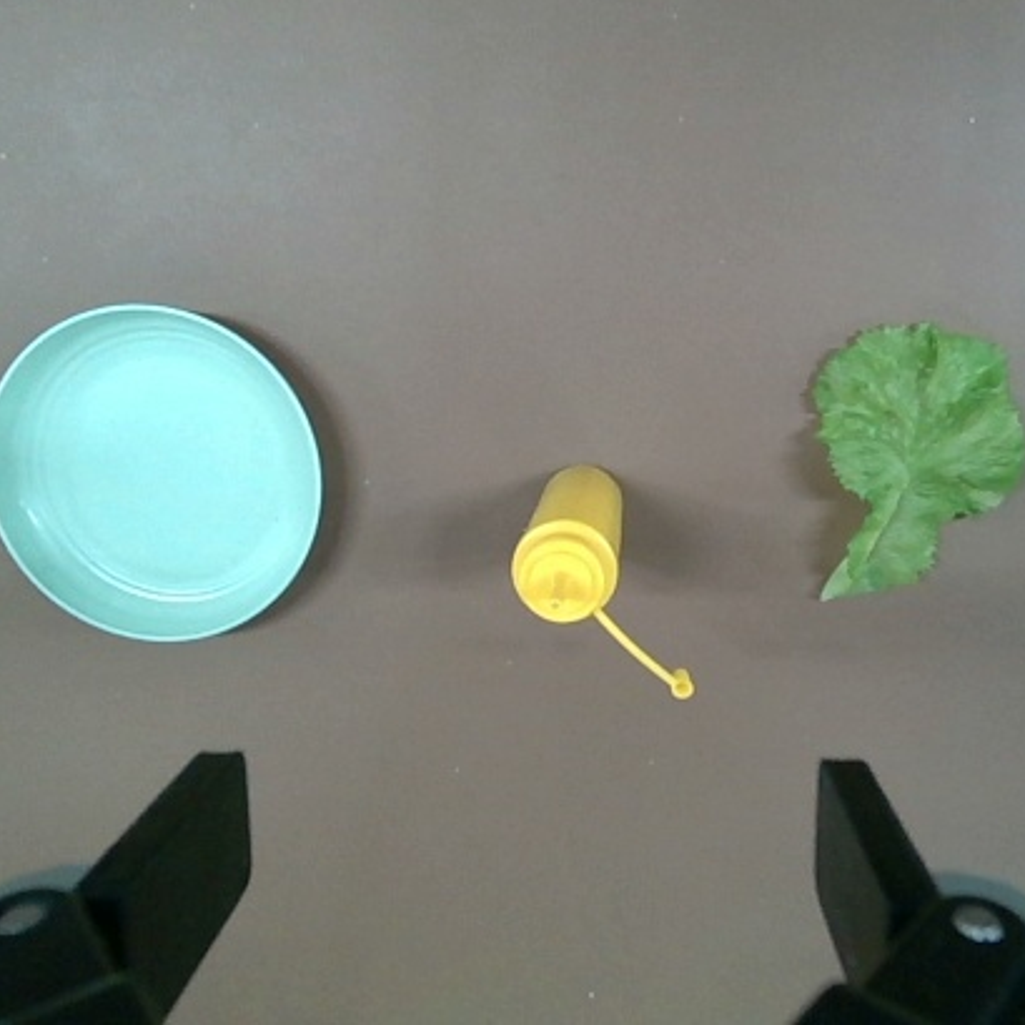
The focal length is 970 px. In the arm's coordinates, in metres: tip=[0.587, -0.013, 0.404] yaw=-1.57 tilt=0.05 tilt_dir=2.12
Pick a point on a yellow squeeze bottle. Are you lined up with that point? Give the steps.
Yellow squeeze bottle: pixel (567, 555)
Where the gripper would land: (609, 431)
Offset right in the picture ≈ -0.014 m
Offset up in the picture ≈ -0.033 m
Picture right, in the arm's axes = (cos(yaw), sin(yaw)) = (cos(-1.57), sin(-1.57)) = (0.001, -1.000)
Picture up, in the arm's axes = (-sin(yaw), cos(yaw)) = (1.000, 0.001)
Move = offset right × picture right + offset up × picture up = -0.014 × (0.001, -1.000) + (-0.033) × (1.000, 0.001) = (-0.033, 0.014) m
Goal = tip + move = (0.587, -0.013) + (-0.033, 0.014) = (0.554, 0.001) m
Distance to move = √((-0.033)² + 0.014²) = 0.036 m
Lined up (within 0.02 m)? 0.036 ≥ 0.02, so no
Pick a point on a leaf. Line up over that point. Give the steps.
Leaf: pixel (926, 437)
Where the gripper would land: (609, 431)
Offset right in the picture ≈ 0.180 m
Offset up in the picture ≈ -0.002 m
Picture right, in the arm's axes = (cos(yaw), sin(yaw)) = (cos(-1.57), sin(-1.57)) = (0.001, -1.000)
Picture up, in the arm's axes = (-sin(yaw), cos(yaw)) = (1.000, 0.001)
Move = offset right × picture right + offset up × picture up = 0.180 × (0.001, -1.000) + (-0.002) × (1.000, 0.001) = (-0.002, -0.180) m
Goal = tip + move = (0.587, -0.013) + (-0.002, -0.180) = (0.585, -0.193) m
Distance to move = √((-0.002)² + (-0.180)²) = 0.180 m
Already lined up (within 0.02 m)? 0.180 ≥ 0.02, so no
